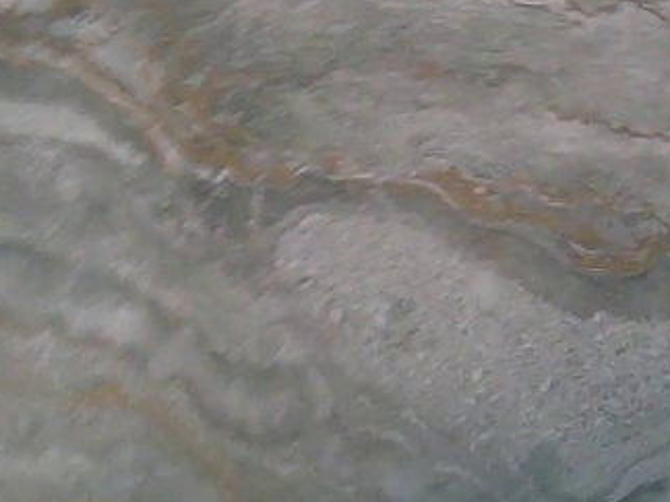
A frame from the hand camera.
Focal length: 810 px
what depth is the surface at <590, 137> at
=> The surface at <590, 137> sits about 27.4 centimetres away.
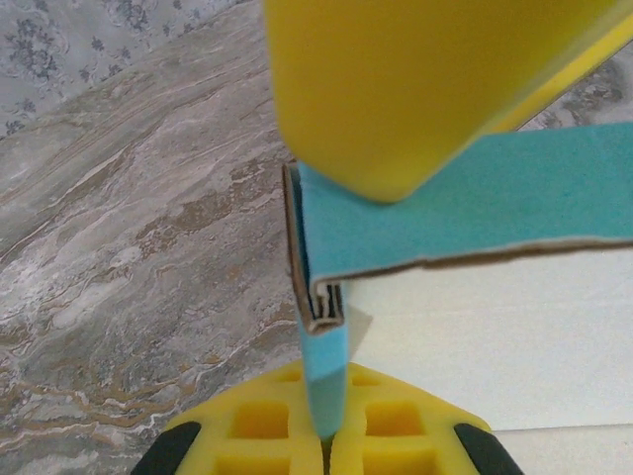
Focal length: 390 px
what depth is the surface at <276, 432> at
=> The surface at <276, 432> sits about 7.1 centimetres away.
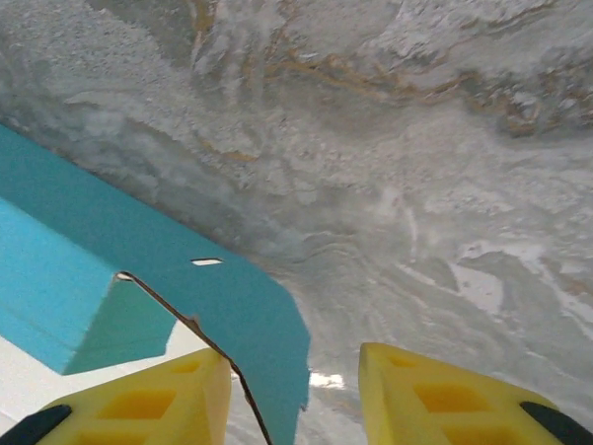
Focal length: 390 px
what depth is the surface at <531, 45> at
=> The surface at <531, 45> sits about 20.6 centimetres away.
